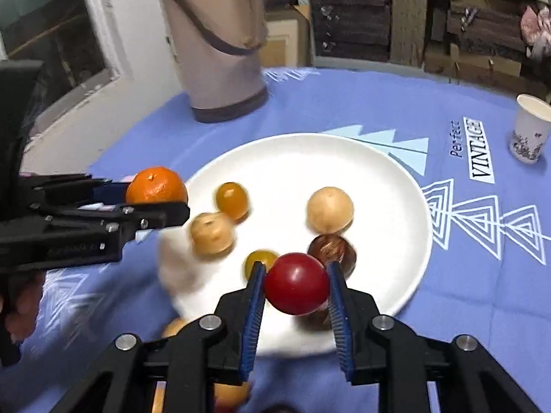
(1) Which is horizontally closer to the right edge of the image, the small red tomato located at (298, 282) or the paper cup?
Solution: the paper cup
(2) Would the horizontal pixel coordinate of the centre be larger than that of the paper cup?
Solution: no
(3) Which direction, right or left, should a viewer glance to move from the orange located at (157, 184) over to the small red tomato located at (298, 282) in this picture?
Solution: right
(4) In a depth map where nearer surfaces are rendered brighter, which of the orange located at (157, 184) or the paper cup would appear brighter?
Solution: the orange
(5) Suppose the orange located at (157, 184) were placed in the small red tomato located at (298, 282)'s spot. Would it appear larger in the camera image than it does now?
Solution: yes
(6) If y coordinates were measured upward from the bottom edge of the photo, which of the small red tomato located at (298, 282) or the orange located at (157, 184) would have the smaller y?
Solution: the small red tomato
